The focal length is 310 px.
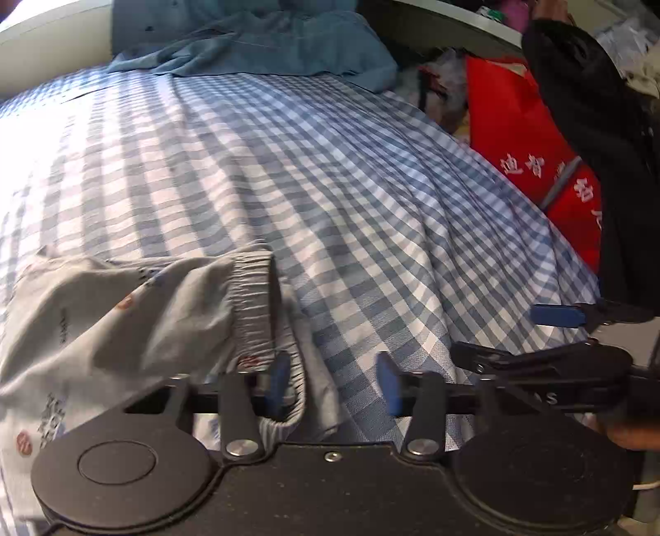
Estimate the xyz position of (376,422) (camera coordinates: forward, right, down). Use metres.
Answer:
(0.218, 0.033, 0.105)

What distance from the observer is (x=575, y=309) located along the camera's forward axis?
0.197 metres

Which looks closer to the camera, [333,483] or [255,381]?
[333,483]

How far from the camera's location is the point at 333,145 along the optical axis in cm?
45.6

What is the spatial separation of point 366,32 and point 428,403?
111.6 cm

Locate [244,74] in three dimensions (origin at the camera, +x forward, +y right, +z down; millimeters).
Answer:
(624, -227, -537)

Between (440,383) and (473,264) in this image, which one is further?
(473,264)

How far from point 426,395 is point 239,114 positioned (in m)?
0.553

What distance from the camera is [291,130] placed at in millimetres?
475

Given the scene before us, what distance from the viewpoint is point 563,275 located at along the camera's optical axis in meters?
0.436

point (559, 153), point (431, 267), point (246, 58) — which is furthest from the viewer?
point (246, 58)

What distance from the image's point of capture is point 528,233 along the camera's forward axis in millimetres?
475

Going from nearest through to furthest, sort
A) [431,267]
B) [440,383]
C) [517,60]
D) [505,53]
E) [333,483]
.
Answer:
[333,483] → [440,383] → [431,267] → [517,60] → [505,53]

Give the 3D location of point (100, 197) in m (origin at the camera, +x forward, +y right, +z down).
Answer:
(0.279, -0.278, -0.105)

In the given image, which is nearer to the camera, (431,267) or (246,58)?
(431,267)

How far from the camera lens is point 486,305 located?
1.085ft

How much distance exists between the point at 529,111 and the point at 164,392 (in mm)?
684

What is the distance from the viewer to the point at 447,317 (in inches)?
11.87

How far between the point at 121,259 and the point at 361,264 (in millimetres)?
242

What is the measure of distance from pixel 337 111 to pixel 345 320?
1.686 ft

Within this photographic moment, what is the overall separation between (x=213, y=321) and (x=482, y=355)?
177 millimetres

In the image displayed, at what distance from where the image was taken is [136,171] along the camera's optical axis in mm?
320

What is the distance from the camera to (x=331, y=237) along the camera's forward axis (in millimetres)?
324
